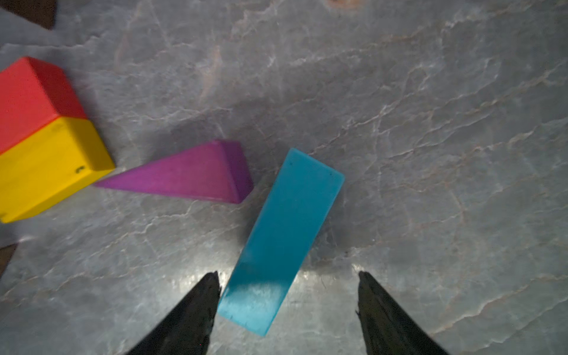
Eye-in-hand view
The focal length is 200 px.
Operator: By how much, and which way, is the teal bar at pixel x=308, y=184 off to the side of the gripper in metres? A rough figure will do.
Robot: Should be 0.01 m right.
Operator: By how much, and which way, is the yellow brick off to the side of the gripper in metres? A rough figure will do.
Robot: Should be 0.11 m left.
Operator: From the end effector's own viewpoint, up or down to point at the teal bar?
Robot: Move up in the image.
